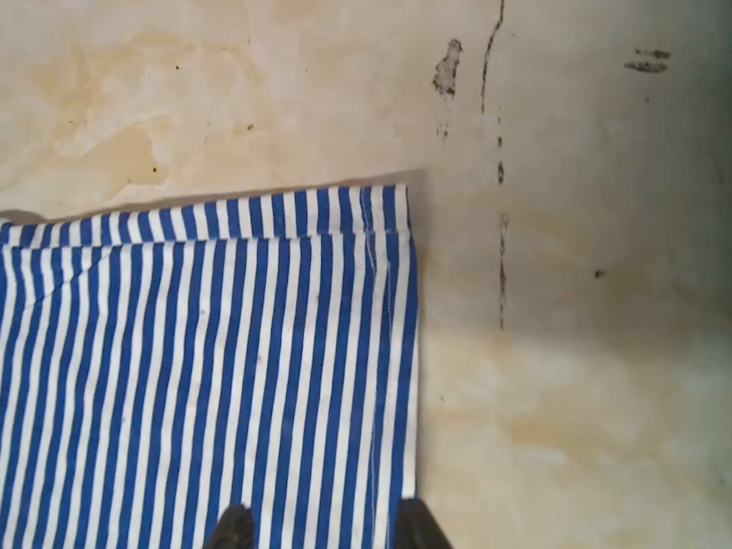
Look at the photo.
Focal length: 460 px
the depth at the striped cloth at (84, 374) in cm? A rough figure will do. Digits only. 19
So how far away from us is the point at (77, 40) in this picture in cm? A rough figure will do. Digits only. 21
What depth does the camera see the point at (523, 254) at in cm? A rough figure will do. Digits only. 19
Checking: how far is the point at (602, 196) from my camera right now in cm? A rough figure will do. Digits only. 19
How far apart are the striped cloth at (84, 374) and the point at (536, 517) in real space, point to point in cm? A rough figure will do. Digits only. 19
